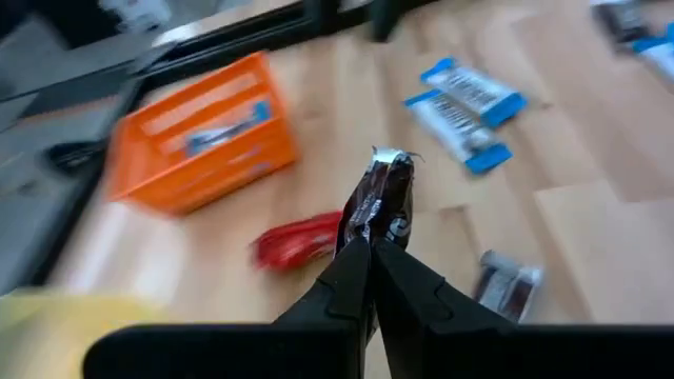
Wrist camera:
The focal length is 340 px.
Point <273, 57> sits 42.5 cm from the camera.
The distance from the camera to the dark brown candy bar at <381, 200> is 11.7 cm.
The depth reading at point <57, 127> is 254.9 cm.
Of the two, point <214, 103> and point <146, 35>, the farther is point <146, 35>.
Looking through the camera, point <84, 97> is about 273.4 cm away.
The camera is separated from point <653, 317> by 16.3 cm.
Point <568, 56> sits 28.0 cm from the camera.
